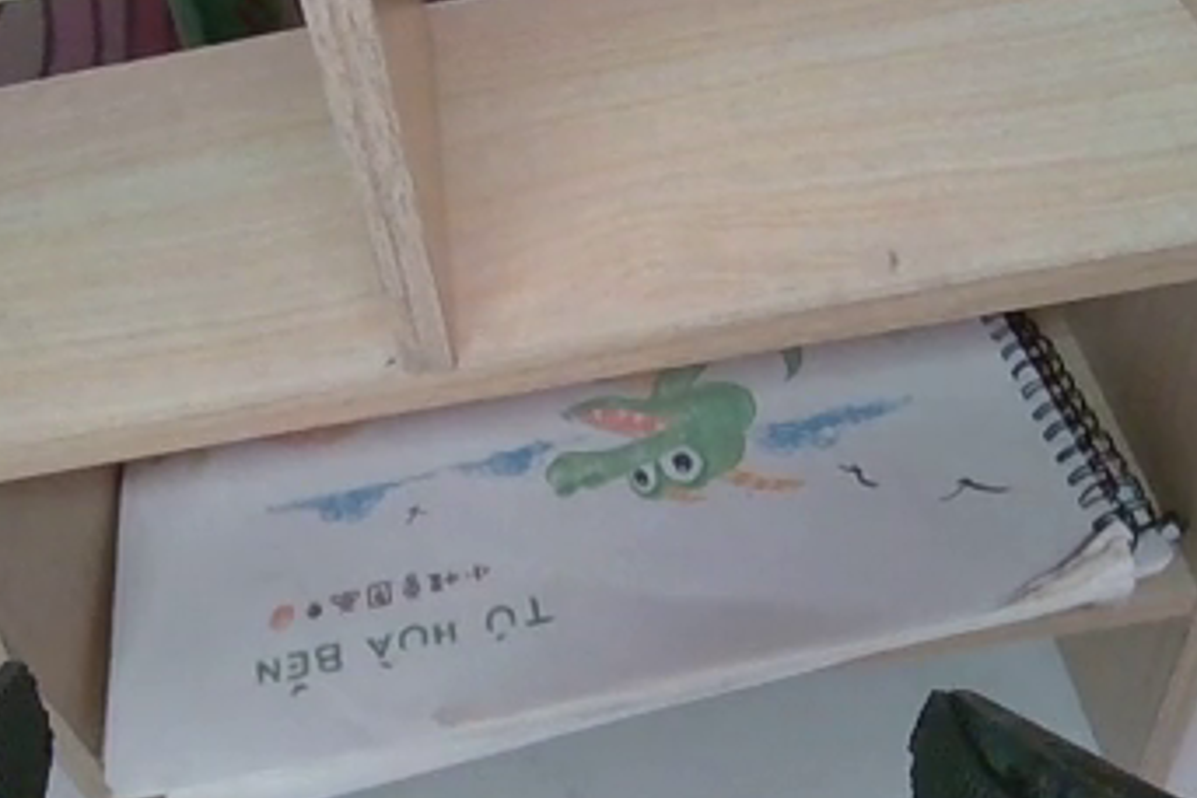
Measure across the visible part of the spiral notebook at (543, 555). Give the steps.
Actual span ~ 28.8 cm
Edge pixels: (114, 663), (1092, 418)
Apparent span = sqrt((1092 - 114)**2 + (663 - 418)**2) = 1008 px
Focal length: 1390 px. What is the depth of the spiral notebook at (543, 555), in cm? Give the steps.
Depth = focal length * actual span / apparent span = 1390 * 28.8 / 1008 = 39.7 cm
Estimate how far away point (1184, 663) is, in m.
0.398
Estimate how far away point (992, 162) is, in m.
0.302
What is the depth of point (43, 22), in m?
0.674
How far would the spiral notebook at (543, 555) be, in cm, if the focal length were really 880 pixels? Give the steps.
Depth = focal length * actual span / apparent span = 880 * 28.8 / 1008 = 25.1 cm
